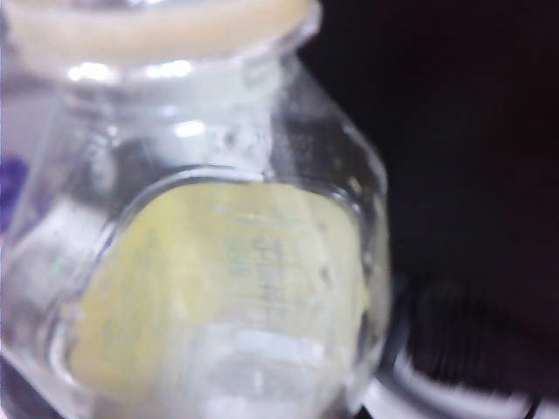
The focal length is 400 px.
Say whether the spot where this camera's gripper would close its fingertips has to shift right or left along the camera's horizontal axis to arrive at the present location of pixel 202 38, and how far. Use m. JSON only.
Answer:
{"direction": "left", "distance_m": 0.063}

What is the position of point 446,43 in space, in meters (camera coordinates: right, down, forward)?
(0.084, -0.086, 0.208)

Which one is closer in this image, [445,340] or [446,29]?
[446,29]

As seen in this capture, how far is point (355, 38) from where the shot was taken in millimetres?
240

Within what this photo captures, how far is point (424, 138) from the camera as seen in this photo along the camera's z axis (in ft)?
0.776

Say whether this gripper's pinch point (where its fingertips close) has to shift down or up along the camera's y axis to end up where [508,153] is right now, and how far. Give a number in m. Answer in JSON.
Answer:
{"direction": "up", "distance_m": 0.066}

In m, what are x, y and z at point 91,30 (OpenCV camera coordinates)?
(-0.176, -0.162, 0.363)

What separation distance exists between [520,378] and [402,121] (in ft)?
0.652

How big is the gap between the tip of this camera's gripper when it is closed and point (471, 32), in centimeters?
19.1

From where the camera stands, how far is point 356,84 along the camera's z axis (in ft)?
0.822

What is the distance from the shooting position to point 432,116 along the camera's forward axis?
0.748 ft

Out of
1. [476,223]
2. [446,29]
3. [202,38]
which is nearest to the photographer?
[446,29]

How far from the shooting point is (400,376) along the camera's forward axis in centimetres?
29.9

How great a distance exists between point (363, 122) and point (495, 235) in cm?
10.4

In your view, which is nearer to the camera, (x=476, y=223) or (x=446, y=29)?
(x=446, y=29)

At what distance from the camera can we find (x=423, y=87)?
22.5cm

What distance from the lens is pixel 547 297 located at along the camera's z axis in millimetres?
227

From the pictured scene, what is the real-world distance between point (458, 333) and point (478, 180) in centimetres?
13.6

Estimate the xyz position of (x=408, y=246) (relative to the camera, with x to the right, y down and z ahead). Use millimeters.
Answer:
(86, 27, 275)

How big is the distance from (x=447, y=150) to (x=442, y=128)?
13 millimetres

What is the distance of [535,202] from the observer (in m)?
0.211

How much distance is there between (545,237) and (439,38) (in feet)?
0.395

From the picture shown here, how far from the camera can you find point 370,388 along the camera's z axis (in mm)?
292

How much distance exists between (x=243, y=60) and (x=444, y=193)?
0.209 metres

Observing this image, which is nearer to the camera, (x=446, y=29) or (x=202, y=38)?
(x=446, y=29)

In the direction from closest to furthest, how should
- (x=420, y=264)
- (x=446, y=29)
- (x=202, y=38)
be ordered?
(x=446, y=29) < (x=420, y=264) < (x=202, y=38)

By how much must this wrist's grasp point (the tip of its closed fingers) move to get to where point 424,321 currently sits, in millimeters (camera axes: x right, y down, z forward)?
(119, 52, 216)
